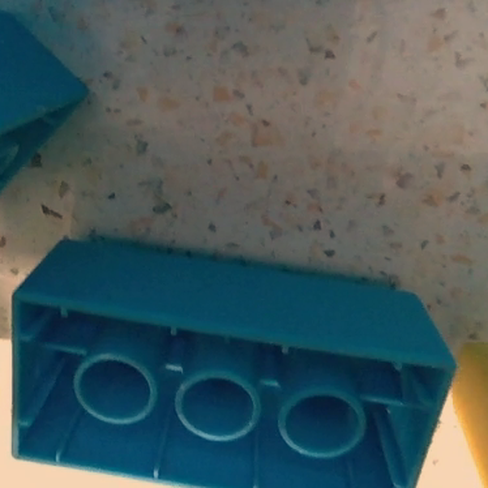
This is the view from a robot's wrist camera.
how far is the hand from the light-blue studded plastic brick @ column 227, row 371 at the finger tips roughly 1.9 cm
